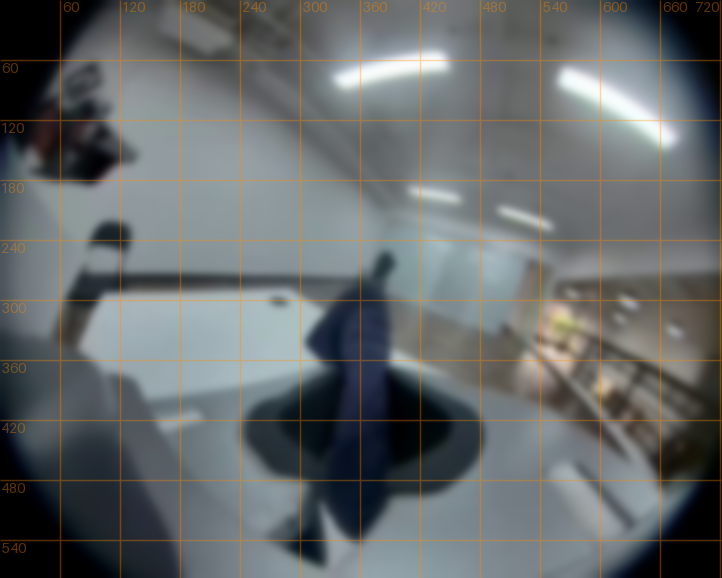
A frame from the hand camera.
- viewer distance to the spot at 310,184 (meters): 2.79
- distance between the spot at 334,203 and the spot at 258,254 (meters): 1.90
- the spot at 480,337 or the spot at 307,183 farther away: spot at 480,337
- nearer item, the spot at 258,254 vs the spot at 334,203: spot at 258,254
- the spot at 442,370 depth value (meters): 1.67
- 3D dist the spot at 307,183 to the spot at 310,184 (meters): 0.07
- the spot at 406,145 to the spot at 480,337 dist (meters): 4.45
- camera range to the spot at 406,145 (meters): 3.02
